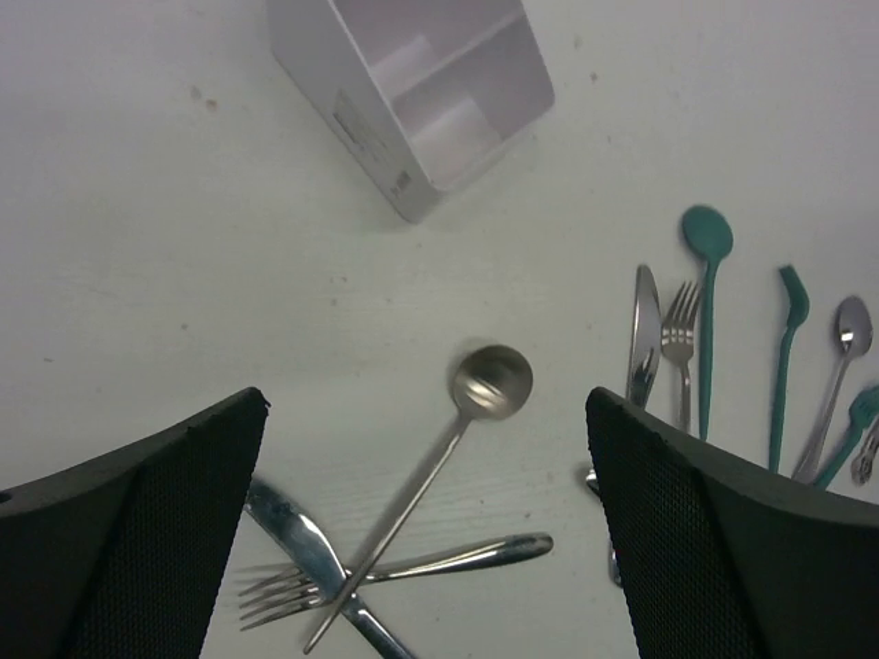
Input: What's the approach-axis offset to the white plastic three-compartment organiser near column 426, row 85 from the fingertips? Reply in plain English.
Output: To be level with the white plastic three-compartment organiser near column 426, row 85, the gripper must still advance 0.19 metres.
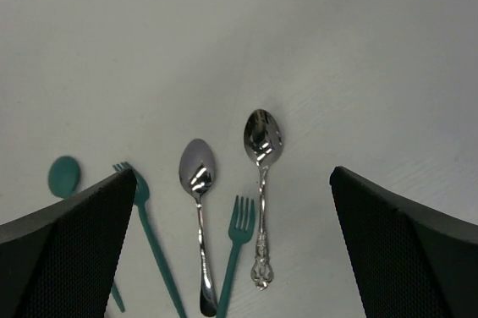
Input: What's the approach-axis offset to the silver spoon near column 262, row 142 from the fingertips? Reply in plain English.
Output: To be level with the silver spoon near column 262, row 142, the gripper must still advance 0.09 metres.
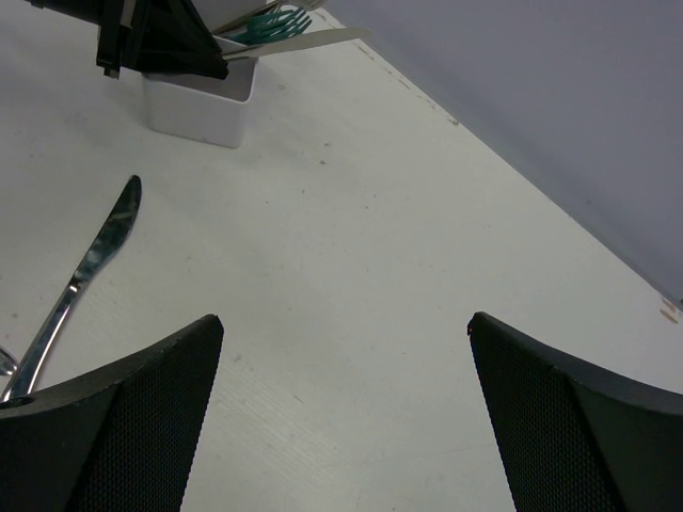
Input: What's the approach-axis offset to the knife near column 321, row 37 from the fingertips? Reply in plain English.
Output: To be level with the knife near column 321, row 37, the gripper must still advance 0.30 metres.
